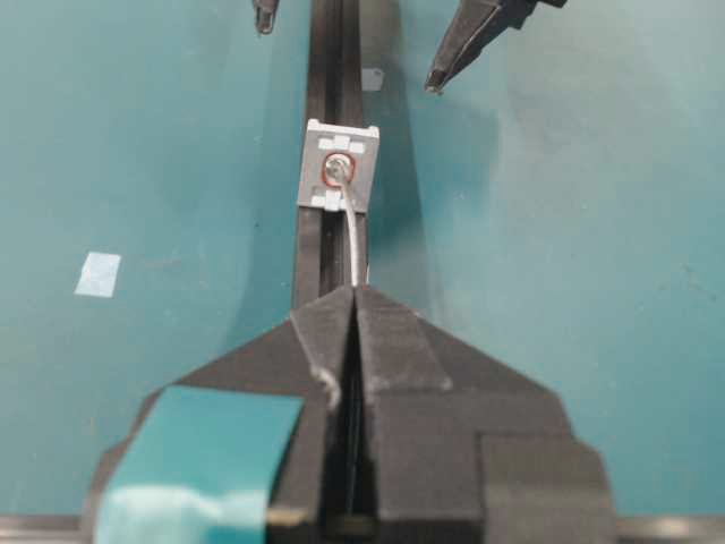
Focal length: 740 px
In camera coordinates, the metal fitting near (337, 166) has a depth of 0.197 meters.
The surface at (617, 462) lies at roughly 0.210 meters from the camera.
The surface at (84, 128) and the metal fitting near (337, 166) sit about 0.125 meters from each other.
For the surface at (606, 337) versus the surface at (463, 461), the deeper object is the surface at (606, 337).
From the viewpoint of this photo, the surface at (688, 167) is 0.316 meters away.
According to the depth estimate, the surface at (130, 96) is 0.290 meters from the camera.
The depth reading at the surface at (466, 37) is 0.236 meters.
